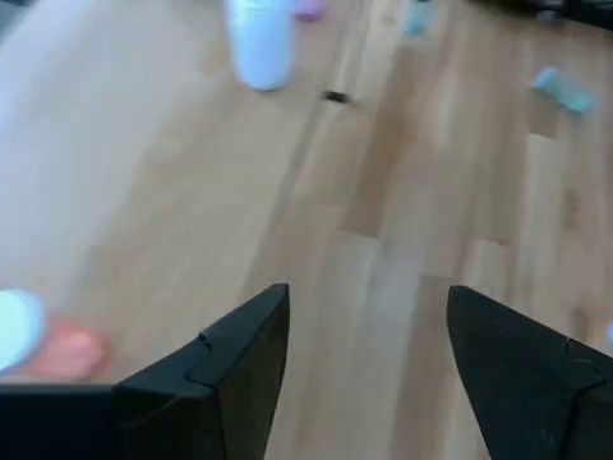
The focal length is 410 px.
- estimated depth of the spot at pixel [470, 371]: 9 cm
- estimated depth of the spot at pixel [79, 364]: 18 cm
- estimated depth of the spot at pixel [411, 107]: 44 cm
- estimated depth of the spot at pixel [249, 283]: 21 cm
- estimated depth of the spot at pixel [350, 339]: 34 cm
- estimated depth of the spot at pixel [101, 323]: 20 cm
